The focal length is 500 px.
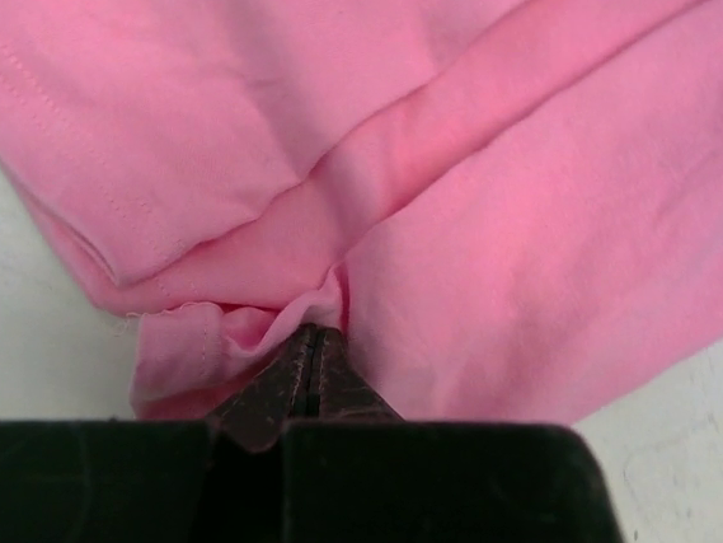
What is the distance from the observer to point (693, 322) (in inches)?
6.23

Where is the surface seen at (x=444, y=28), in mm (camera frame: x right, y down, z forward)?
(23, -69, 143)

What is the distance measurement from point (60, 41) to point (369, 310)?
115mm

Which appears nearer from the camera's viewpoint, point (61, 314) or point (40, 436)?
point (40, 436)

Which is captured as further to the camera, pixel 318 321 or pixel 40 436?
pixel 318 321

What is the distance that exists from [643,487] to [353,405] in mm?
127

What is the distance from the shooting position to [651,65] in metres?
0.149

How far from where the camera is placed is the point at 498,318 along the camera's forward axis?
154 millimetres

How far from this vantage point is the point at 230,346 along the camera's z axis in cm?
14.6

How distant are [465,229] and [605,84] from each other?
5.9 centimetres

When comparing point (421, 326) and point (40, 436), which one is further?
point (421, 326)

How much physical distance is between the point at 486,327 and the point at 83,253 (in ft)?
0.406

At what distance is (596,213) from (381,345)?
2.99 inches

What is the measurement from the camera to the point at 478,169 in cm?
14.9

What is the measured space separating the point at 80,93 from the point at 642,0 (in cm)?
16.2

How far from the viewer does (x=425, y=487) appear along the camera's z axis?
0.032 m

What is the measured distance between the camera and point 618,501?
6.35 inches

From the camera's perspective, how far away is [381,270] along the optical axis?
148 mm

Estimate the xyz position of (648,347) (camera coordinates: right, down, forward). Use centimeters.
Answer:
(8.9, 2.4, 15.8)

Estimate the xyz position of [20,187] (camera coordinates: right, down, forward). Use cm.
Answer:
(-10.1, -2.5, 14.2)

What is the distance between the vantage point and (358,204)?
14.9 centimetres
